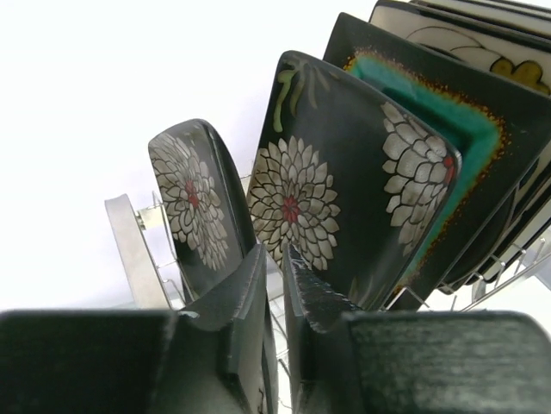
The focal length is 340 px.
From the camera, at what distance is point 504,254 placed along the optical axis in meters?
0.304

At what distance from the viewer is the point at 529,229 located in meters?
0.288

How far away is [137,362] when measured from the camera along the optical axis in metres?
0.031

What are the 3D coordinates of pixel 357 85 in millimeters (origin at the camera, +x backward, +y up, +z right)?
(-237, 89, 57)

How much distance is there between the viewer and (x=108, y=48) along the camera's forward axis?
388 millimetres

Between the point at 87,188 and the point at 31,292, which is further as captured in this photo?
the point at 31,292

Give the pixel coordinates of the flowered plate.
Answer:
(191, 202)

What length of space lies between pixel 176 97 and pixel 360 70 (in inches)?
9.94

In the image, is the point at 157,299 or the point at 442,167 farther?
the point at 157,299

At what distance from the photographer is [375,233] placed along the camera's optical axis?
10.02 inches

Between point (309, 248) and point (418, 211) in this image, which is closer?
point (418, 211)

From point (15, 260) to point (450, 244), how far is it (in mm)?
613

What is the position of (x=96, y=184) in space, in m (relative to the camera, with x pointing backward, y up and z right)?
(-0.492, 0.041, -0.264)

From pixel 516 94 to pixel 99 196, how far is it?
20.27 inches

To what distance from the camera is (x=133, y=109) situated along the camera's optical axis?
441mm

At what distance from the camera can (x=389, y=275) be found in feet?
0.766

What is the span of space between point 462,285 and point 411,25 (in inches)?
9.78

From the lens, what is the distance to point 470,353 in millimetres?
31
